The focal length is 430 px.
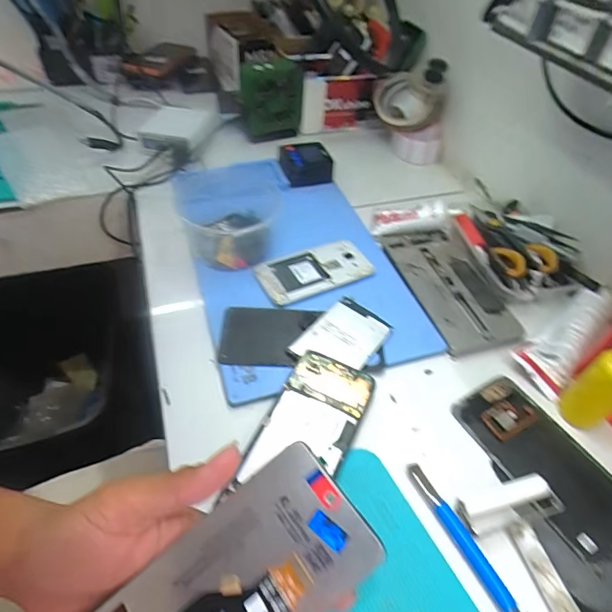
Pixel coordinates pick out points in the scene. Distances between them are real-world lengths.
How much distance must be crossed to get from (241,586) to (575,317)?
39.8cm

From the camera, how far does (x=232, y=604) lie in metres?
0.204

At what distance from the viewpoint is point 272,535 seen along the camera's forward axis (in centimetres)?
21.2

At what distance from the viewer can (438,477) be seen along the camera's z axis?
0.341 m

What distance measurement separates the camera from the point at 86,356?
0.974 metres

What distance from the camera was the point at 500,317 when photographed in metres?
0.454

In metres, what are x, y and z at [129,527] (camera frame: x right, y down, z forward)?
(-0.086, 0.108, 0.208)

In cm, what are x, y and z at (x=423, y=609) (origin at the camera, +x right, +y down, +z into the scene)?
(7.8, 20.0, 28.2)

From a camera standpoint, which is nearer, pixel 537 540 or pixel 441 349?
pixel 537 540

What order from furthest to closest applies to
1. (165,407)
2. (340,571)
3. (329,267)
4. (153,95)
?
(153,95), (329,267), (165,407), (340,571)

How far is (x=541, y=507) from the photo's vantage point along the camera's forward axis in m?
0.321

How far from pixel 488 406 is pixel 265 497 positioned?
0.255 metres

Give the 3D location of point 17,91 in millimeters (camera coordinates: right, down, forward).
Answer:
(-447, -333, 662)

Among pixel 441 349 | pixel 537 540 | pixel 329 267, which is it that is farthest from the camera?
pixel 329 267

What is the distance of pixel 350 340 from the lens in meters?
0.417

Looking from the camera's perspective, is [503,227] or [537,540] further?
[503,227]

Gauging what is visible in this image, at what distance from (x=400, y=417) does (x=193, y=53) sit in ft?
2.148

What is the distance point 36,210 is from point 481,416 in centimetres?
57.1

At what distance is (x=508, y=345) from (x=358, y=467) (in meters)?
0.207

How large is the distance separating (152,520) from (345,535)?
0.317ft

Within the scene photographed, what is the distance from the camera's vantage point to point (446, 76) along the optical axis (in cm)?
62.5

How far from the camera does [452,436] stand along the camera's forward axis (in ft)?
1.214

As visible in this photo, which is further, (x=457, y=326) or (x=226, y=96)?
(x=226, y=96)
